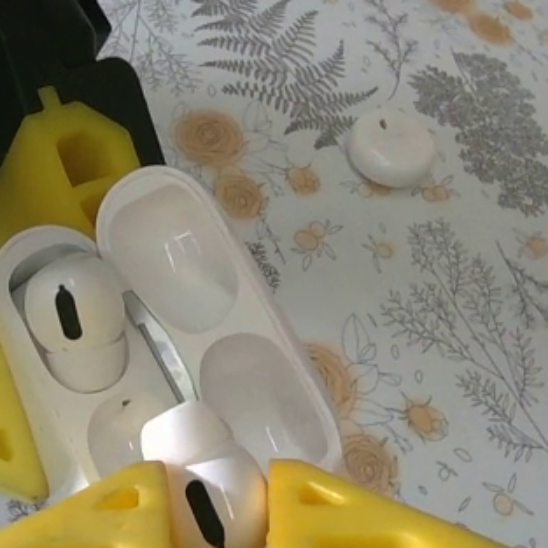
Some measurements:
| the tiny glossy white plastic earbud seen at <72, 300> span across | 0.6 inches |
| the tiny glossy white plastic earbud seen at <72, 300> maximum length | 0.8 inches |
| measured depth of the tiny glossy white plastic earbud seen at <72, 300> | 4.1 inches |
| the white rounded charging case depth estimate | 4.5 inches |
